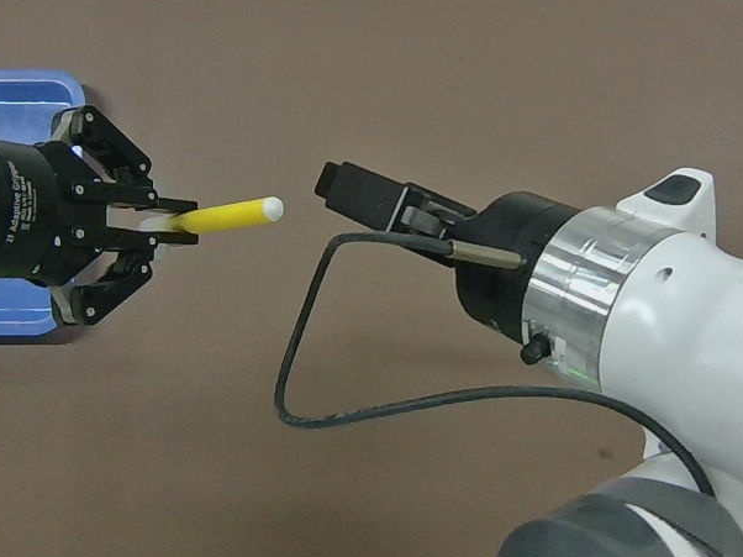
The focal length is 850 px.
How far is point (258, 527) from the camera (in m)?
0.828
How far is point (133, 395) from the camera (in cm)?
85.1
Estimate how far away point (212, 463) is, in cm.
84.3
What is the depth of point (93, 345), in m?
0.852
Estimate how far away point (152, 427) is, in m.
0.847
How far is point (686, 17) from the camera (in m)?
0.925
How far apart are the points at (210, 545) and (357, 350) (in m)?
0.234
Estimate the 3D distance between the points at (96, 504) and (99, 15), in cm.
50.1
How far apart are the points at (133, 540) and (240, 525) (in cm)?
10.4
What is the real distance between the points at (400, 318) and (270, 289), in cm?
13.7
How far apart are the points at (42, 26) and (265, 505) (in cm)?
55.3
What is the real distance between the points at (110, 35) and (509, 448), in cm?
60.0
